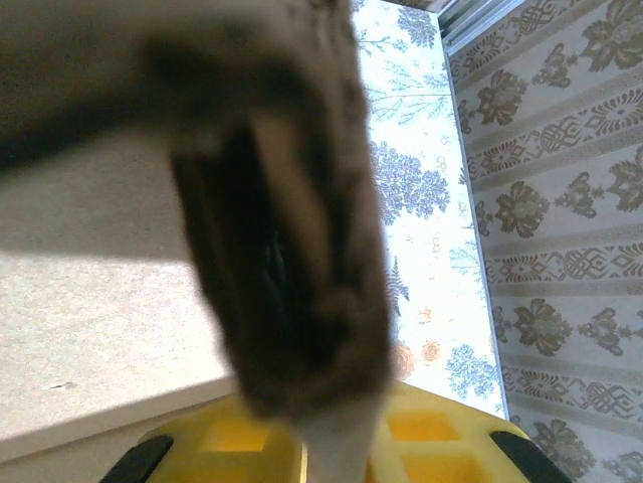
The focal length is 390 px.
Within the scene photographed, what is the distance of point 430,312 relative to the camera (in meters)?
0.42

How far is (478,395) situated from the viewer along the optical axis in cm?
43.2

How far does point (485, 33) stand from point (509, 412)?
0.49 metres

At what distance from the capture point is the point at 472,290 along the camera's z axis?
1.470ft

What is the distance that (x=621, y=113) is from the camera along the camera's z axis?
1.199 feet

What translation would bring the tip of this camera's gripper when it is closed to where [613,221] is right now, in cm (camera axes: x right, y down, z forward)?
(28.1, -5.4, 28.5)

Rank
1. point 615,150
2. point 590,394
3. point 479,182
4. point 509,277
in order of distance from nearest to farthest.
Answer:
1. point 615,150
2. point 590,394
3. point 509,277
4. point 479,182

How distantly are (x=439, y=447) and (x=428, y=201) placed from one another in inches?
15.61

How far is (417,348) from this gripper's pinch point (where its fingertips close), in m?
0.33

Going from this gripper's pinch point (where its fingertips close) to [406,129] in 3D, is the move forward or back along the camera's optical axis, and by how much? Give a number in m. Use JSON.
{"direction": "forward", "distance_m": 0.343}

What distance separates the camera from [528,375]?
1.564ft

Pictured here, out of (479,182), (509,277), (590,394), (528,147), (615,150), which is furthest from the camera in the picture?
(479,182)

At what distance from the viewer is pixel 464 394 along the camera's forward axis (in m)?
0.42

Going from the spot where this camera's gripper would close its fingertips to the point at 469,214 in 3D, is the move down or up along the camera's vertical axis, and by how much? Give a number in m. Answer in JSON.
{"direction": "up", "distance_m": 0.067}

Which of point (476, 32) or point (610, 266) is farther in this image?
point (476, 32)

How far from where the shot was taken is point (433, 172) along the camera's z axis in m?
0.45

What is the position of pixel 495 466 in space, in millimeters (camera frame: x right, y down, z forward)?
(24, 32, 55)

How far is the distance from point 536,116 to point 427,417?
46.7 centimetres

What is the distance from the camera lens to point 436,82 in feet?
1.53

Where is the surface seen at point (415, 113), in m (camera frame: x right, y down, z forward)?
(0.103, -0.145, 0.445)

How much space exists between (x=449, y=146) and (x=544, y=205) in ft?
0.41

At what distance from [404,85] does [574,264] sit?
0.27 metres

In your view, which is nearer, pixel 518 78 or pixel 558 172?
pixel 558 172

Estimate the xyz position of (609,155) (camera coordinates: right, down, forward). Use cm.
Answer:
(27.7, -8.3, 37.7)

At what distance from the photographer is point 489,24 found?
484 mm

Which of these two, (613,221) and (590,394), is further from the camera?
(590,394)

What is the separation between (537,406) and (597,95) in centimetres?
35.4
